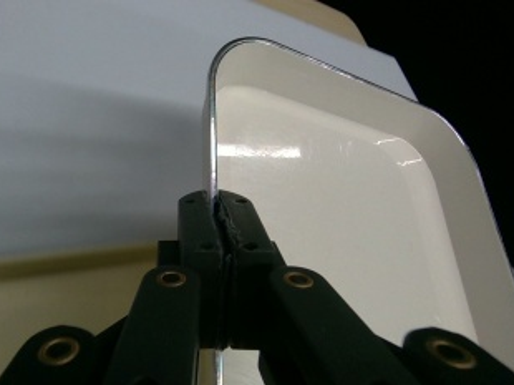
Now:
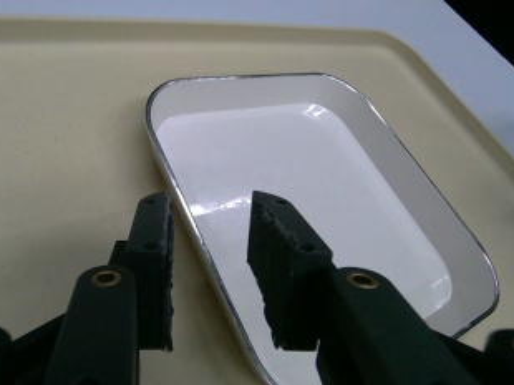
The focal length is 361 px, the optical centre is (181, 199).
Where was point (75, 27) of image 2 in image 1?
[85, 256]
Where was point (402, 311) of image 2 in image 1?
on the gripper
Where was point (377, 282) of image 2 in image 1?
on the gripper
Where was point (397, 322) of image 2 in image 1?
on the gripper
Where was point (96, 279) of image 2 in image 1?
on the gripper
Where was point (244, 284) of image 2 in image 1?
out of view
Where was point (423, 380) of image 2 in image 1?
on the gripper
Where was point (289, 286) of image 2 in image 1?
on the gripper
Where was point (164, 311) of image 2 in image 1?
on the gripper
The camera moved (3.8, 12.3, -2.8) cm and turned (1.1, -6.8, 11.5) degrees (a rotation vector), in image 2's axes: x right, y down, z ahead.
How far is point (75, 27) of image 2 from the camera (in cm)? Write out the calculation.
In image 1: (85, 256)
Lens distortion: small
Corrected for the turn = (85, 256) rotated by (-1.1, 6.8, -11.5) degrees = (143, 275)
Parallax in y = 275 - 27 = 248 px
Pixels from centre = 275 - 199 = 76 px
Depth = (focal length * move down - pixels from centre * move ahead) / parallax = (361 * 12.3 - 76 * (-2.8)) / 248 = (4440.3 - (-212.8)) / 248 = 4653.1 / 248 = 18.8 cm
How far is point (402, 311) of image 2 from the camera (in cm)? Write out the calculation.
In image 1: it moves with the camera, so can't triangulate
Depth by eye ≈ 6.1 cm
